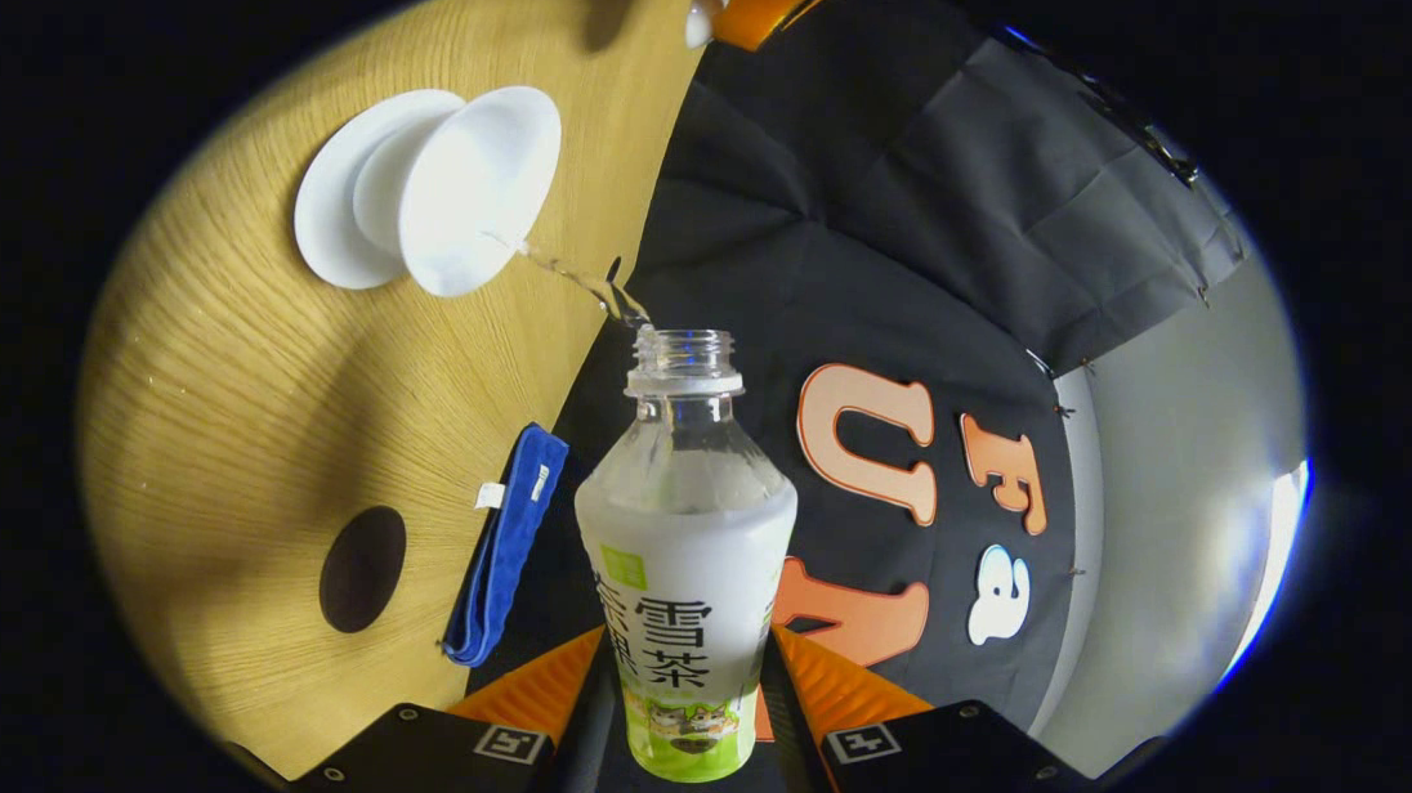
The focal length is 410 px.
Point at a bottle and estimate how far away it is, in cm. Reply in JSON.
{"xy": [684, 505], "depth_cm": 8.0}
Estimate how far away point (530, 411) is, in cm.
51.9
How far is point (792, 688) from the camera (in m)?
0.089
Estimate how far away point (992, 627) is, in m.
0.572
